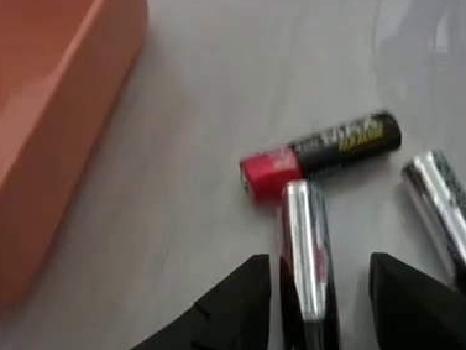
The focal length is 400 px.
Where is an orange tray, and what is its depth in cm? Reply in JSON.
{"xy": [11, 48], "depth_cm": 14.8}
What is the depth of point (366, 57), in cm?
15.1
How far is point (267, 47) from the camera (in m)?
0.15
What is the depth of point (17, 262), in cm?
9.8
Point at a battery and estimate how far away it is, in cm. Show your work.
Pixel: (362, 137)
Endpoints: (245, 184), (399, 130)
Apparent size = √((399 − 245)² + (184 − 130)²) = 163 px
True size ≈ 5.0 cm
Distance = focal length × true size ÷ apparent size = 400 × 5.0 ÷ 163 = 12.3 cm
